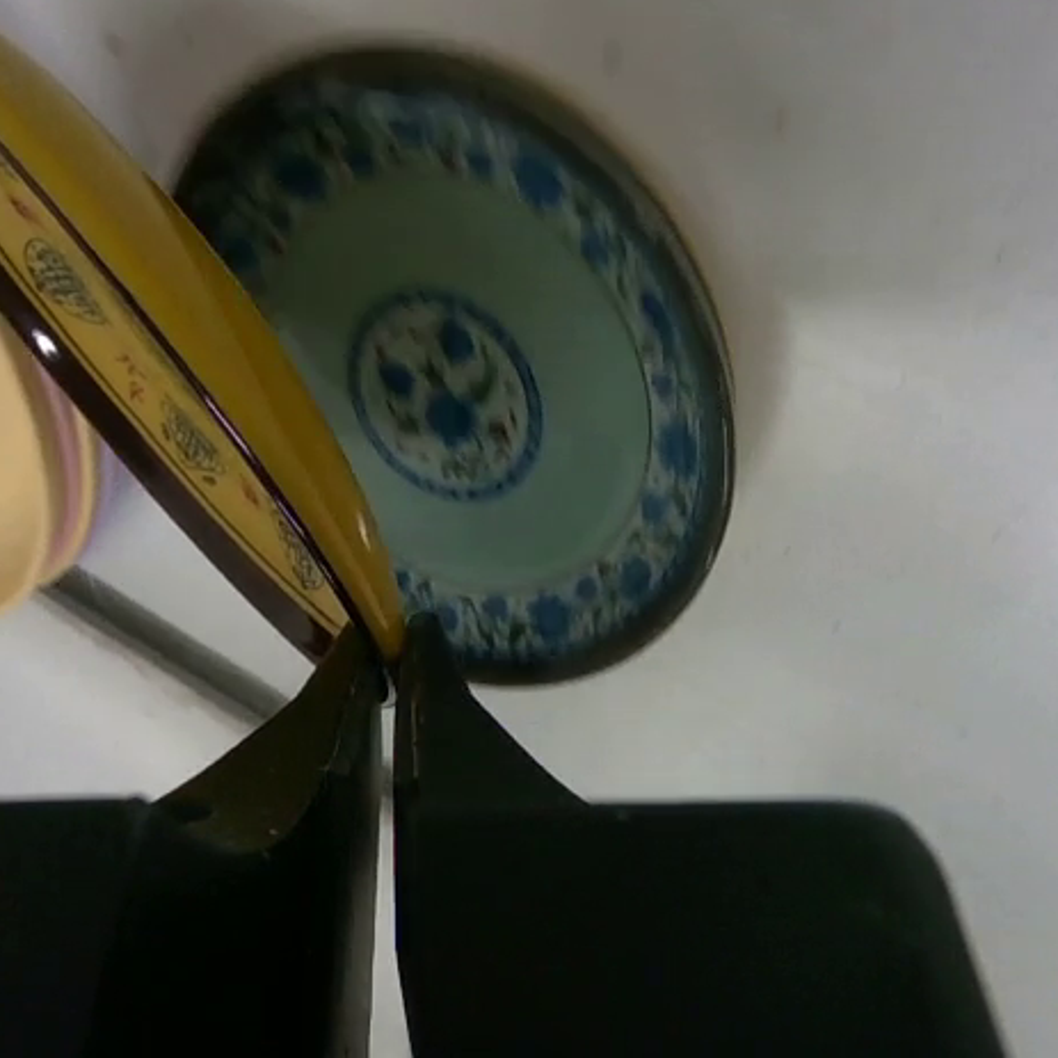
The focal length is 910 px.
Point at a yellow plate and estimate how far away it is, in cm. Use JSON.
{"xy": [92, 263], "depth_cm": 11.9}
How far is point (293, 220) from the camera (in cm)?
20.8
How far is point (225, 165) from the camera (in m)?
0.210
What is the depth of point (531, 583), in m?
0.227
